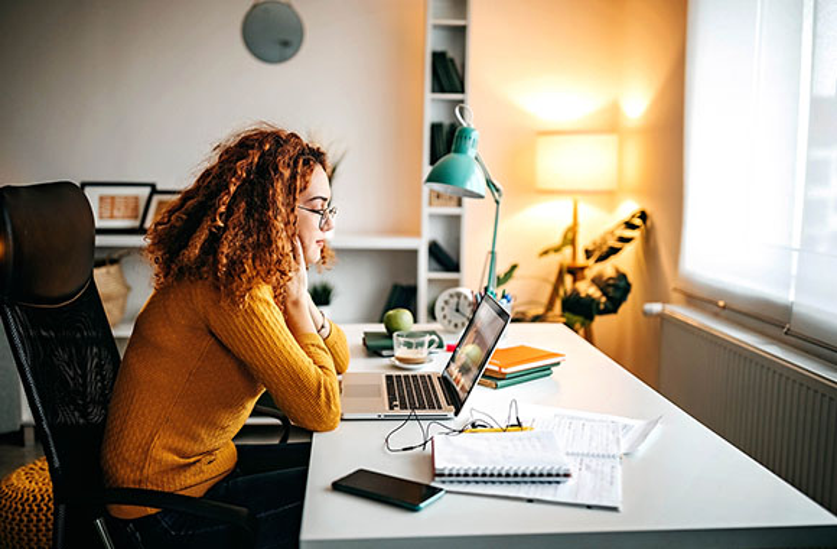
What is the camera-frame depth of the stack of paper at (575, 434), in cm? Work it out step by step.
Edge pixels: (438, 482), (622, 501)
Actual size across the view ≈ 34.2 cm
Size in pixels = √((622 - 438)² + (501 - 482)²) = 185 px
Focal length ≈ 760 px
Depth = focal length × actual size / size in pixels = 760 × 34.2 / 185 = 140.5 cm
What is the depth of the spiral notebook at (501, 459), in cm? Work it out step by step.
Edge pixels: (431, 455), (567, 456)
Actual size across the view ≈ 23.5 cm
Size in pixels = √((567 - 431)² + (456 - 455)²) = 136 px
Depth = focal length × actual size / size in pixels = 760 × 23.5 / 136 = 131.3 cm
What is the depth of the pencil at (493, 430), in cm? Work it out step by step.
Edge pixels: (462, 431), (533, 429)
Actual size across the view ≈ 14.1 cm
Size in pixels = √((533 - 462)² + (431 - 429)²) = 71 px
Depth = focal length × actual size / size in pixels = 760 × 14.1 / 71 = 150.9 cm
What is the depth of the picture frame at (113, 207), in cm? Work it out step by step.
Edge pixels: (80, 186), (156, 187)
Actual size across the view ≈ 37.6 cm
Size in pixels = √((156 - 80)² + (187 - 186)²) = 76 px
Depth = focal length × actual size / size in pixels = 760 × 37.6 / 76 = 376.0 cm
